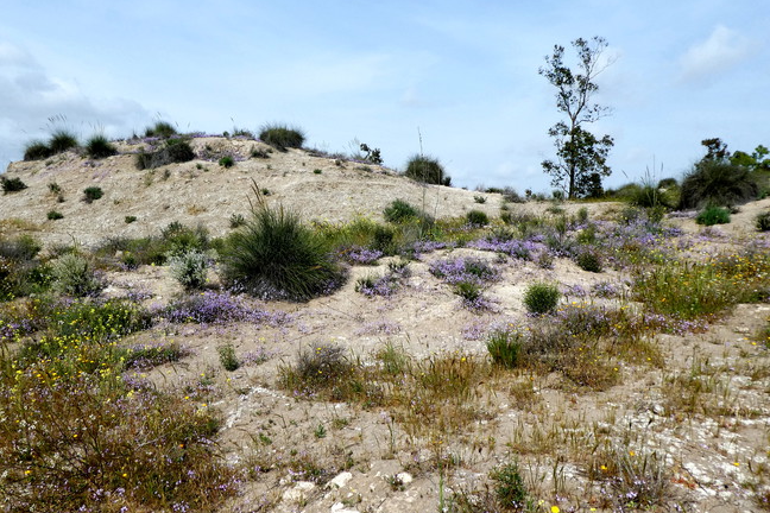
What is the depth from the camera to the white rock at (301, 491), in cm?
379.3
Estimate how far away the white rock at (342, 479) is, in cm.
383.4
